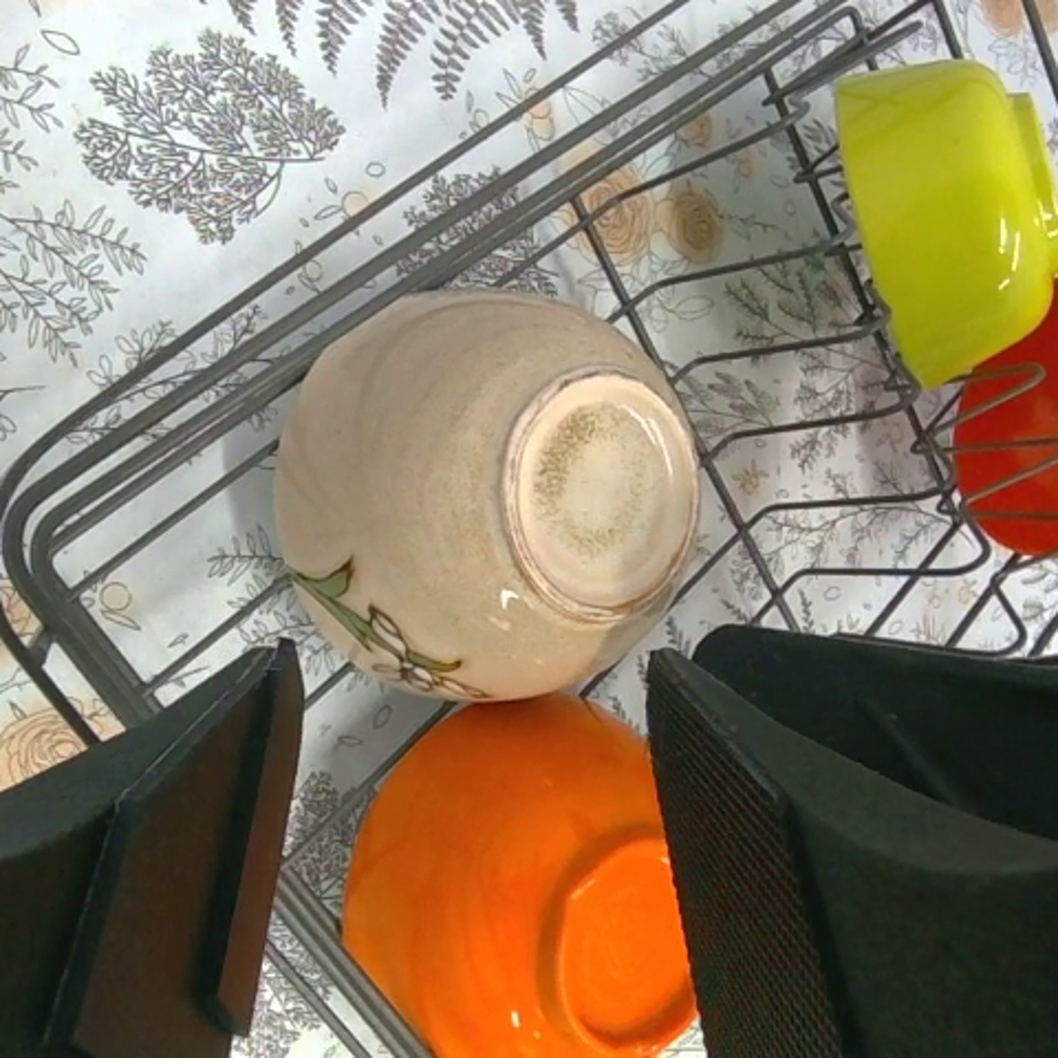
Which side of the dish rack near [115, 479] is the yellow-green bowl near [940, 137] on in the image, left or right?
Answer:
right
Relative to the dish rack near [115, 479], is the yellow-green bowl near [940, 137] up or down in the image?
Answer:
up
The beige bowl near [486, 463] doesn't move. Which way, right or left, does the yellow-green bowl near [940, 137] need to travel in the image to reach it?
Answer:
left
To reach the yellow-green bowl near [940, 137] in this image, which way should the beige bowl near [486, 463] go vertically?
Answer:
up
